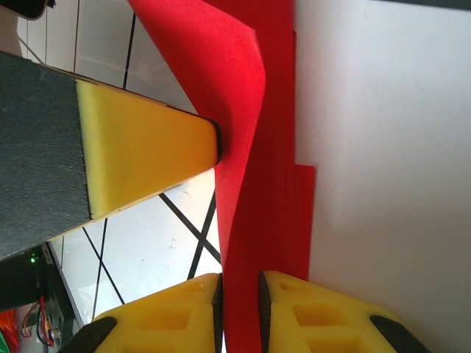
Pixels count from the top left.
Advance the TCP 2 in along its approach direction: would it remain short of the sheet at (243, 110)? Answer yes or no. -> no
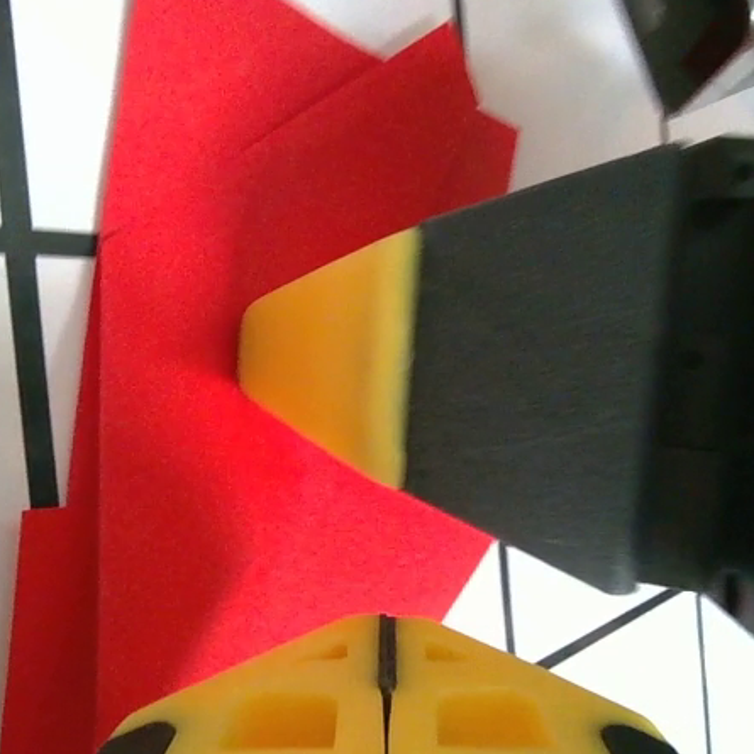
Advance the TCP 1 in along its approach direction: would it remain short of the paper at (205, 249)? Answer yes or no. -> yes
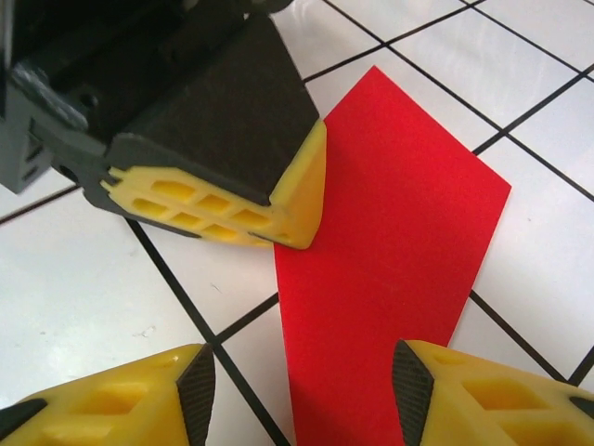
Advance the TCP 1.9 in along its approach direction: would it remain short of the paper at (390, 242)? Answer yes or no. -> yes
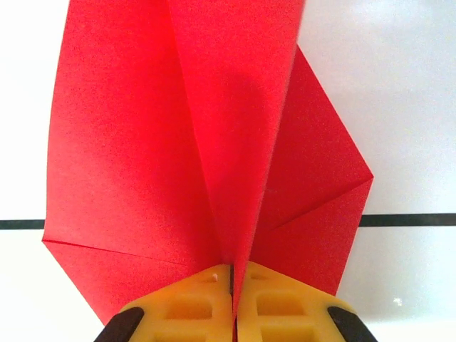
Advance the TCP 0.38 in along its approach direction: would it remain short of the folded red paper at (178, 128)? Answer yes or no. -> yes
